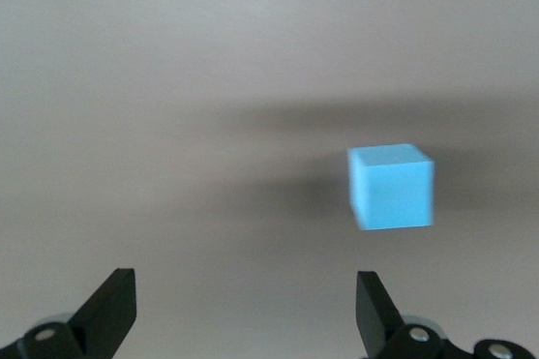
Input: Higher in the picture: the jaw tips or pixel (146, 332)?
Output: The jaw tips.
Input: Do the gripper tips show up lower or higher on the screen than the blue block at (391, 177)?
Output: Lower.
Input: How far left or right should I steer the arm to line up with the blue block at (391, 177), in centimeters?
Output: Right by 11.5 centimeters.
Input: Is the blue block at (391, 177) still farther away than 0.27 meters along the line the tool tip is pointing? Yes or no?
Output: No.
